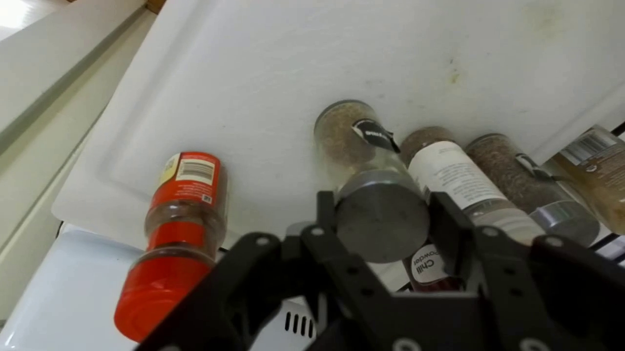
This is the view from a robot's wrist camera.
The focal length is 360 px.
What's the actual width across the jar at [383, 217]?
Options: 57 mm | 36 mm
Answer: 36 mm
camera to the jar at [383, 217] distance pls
Options: 158 mm | 98 mm
Answer: 158 mm
